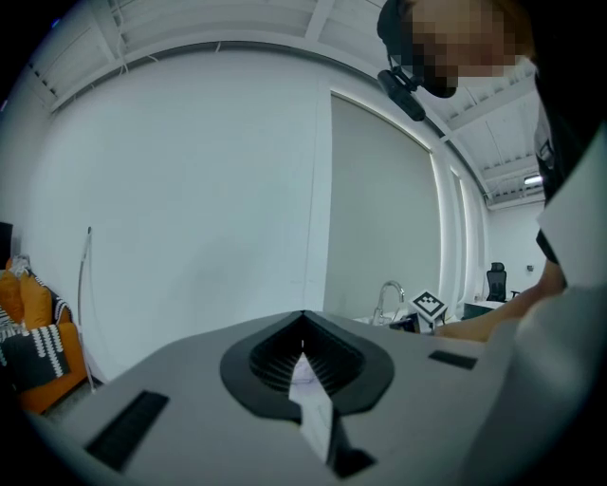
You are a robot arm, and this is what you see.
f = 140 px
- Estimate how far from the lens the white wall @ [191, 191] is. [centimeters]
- 47.3 centimeters
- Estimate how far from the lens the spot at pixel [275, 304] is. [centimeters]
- 54.9 centimeters
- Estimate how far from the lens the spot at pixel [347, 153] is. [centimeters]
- 90.4 centimeters
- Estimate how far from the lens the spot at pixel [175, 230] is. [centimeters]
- 44.9 centimeters
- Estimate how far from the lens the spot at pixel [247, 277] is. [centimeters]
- 52.4 centimeters
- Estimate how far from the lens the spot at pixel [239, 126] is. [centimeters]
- 54.0 centimeters
